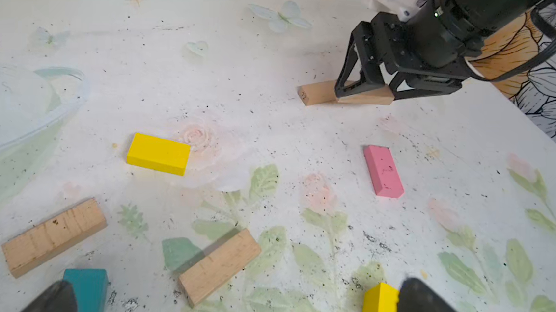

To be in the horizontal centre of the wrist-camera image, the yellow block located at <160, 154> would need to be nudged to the right.
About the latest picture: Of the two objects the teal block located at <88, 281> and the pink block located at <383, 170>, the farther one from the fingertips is the pink block.
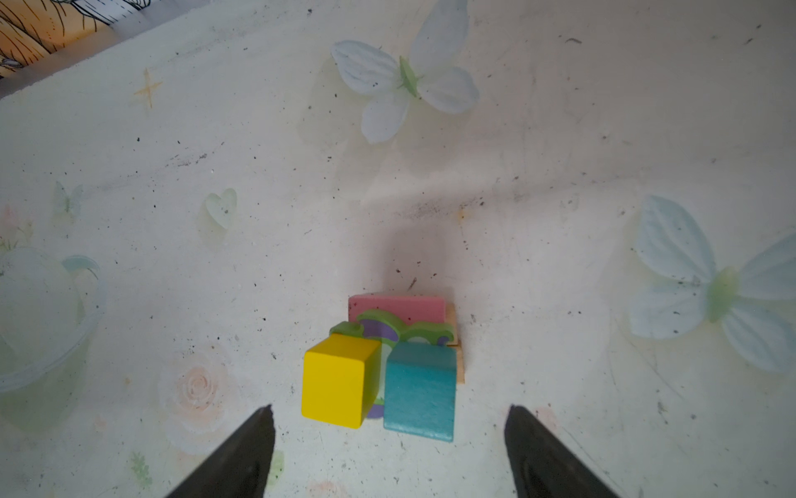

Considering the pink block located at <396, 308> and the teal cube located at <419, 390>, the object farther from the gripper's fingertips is the pink block.
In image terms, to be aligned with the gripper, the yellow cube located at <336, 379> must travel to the right.
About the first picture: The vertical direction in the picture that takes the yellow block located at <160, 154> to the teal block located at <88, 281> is down.
